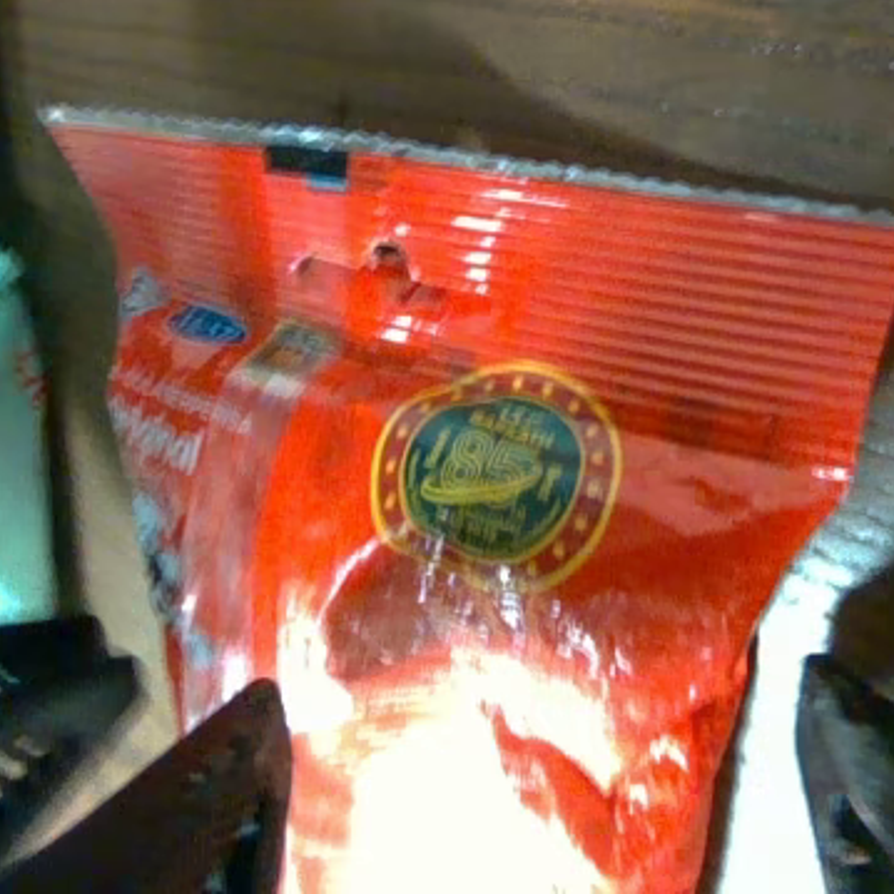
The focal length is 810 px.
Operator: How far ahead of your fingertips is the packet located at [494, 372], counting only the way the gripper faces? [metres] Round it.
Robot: 0.02 metres.
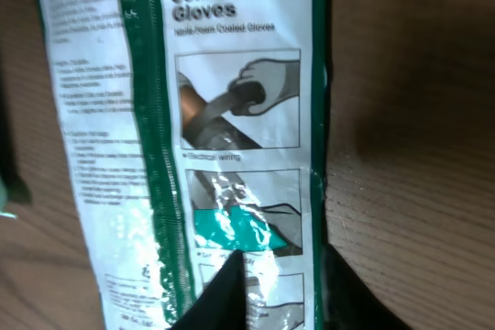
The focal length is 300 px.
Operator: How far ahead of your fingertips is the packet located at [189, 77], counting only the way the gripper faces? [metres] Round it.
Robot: 0.05 metres.
